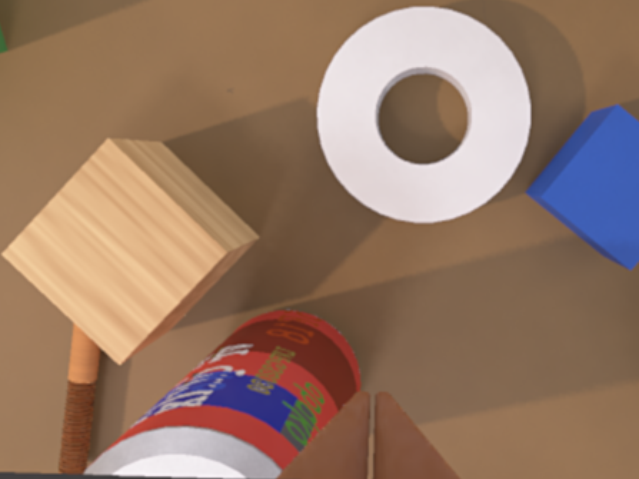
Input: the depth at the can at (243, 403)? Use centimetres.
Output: Close to 17.9 centimetres.
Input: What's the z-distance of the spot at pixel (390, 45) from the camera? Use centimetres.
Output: 25.7 centimetres from the camera.
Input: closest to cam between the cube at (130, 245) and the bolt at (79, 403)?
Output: Looks like the cube.
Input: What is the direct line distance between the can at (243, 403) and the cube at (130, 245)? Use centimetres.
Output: About 8.3 centimetres.
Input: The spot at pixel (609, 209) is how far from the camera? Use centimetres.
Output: That's 23.6 centimetres.
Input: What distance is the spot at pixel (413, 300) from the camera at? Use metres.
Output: That's 0.283 metres.
